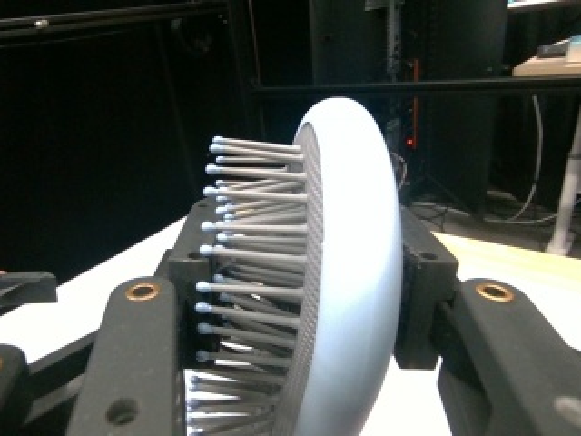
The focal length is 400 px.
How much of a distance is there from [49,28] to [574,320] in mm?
1199

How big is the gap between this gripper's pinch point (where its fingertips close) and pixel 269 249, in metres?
0.03

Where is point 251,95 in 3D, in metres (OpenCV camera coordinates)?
(-0.152, -0.472, 1.511)

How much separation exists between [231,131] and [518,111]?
1086 mm

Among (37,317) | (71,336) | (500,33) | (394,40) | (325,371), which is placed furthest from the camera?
(394,40)

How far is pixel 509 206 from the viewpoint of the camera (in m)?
1.81

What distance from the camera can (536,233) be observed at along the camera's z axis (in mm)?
1678

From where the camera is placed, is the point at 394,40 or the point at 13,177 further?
the point at 394,40

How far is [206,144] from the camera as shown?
1530 millimetres

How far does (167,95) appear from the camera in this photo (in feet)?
4.47

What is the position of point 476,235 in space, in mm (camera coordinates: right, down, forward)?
(781, 73, 1714)

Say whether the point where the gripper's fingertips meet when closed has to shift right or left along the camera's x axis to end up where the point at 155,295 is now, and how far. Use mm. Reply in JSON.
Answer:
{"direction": "left", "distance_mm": 26}

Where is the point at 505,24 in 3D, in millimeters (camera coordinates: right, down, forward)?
(707, -639, 1343)

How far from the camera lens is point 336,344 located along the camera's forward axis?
0.07 meters

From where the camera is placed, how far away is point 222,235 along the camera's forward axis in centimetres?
8.8

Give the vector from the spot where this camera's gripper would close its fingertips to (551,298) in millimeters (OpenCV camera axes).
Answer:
(236, 67, 263)

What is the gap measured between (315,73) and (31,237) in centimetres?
105.5

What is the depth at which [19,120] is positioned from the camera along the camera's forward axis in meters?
1.00

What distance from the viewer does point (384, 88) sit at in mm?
1168

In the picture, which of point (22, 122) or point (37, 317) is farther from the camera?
point (22, 122)

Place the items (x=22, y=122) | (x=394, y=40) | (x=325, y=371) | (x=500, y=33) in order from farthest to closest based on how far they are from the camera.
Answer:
1. (x=394, y=40)
2. (x=500, y=33)
3. (x=22, y=122)
4. (x=325, y=371)

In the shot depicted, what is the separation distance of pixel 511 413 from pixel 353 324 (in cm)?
2.4

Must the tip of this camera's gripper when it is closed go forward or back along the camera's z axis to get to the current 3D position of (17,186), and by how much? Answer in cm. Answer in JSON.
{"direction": "forward", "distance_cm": 91.2}

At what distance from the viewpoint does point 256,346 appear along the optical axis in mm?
83

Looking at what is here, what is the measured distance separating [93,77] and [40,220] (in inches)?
17.71

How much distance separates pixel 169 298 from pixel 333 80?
154.1 centimetres

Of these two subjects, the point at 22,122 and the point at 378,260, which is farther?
the point at 22,122
